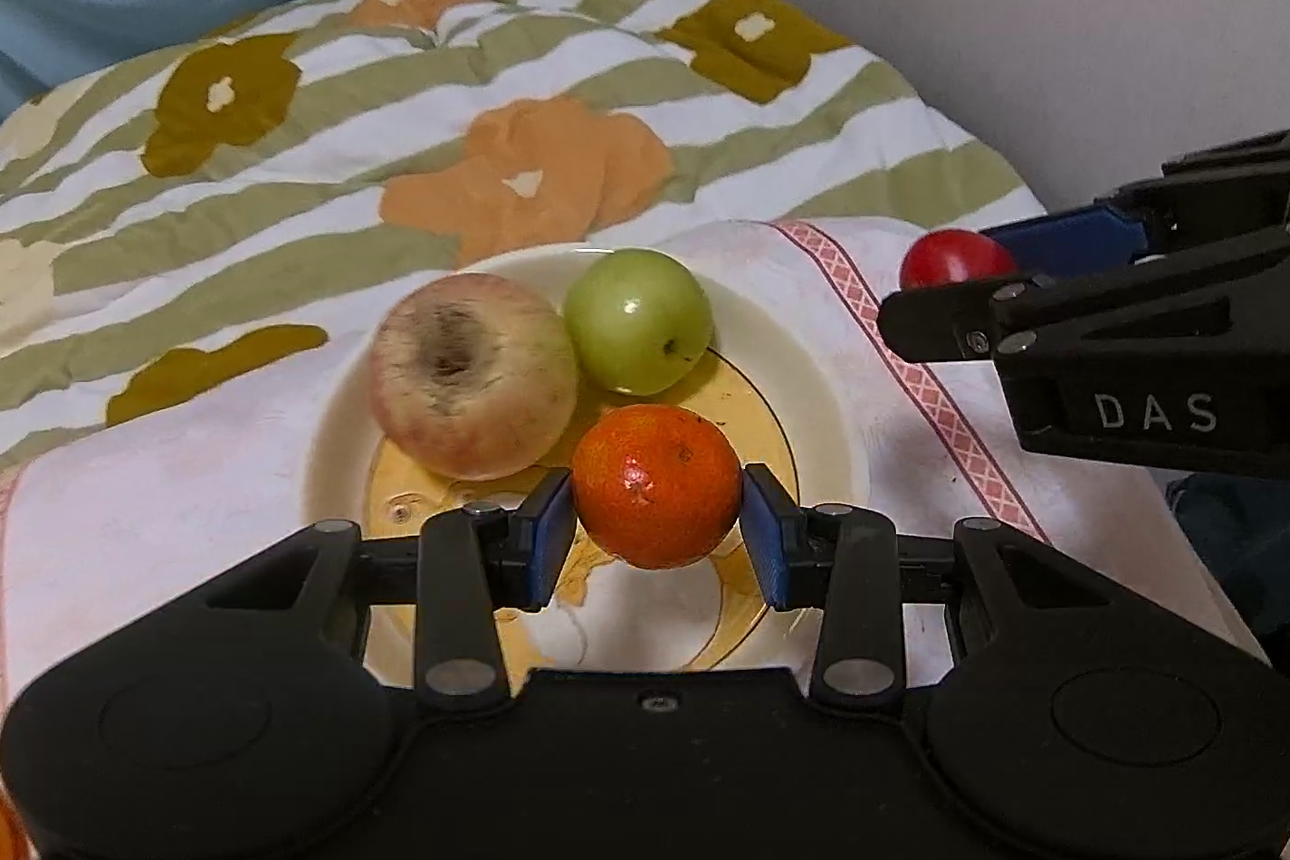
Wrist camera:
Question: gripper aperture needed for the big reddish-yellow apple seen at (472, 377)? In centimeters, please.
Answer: 7.0

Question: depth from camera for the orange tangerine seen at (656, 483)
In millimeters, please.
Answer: 133

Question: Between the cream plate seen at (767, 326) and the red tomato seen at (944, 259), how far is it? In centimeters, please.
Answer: 10.6

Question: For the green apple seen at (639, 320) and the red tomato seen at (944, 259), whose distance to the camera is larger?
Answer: green apple

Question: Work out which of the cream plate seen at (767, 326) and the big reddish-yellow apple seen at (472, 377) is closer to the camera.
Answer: big reddish-yellow apple

